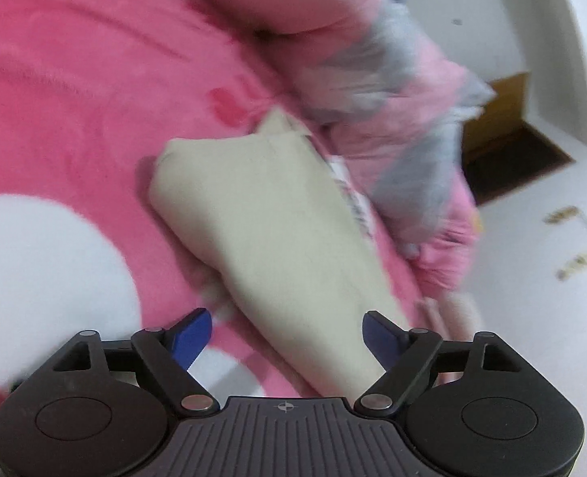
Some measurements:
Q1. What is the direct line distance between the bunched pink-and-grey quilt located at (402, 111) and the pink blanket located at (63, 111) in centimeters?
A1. ~49.5 cm.

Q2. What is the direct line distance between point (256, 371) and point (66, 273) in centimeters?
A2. ~10.8 cm.

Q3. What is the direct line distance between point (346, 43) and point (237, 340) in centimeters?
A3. ~38.3 cm.

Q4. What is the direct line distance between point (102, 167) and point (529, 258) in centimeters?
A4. ~201.2 cm.

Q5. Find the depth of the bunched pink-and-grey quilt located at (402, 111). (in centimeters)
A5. ~46.7 cm.

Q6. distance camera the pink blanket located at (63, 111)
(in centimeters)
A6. ~10.2 cm.

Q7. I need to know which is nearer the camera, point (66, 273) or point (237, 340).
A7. Point (66, 273).

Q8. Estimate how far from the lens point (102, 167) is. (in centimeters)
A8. ~11.8 cm.

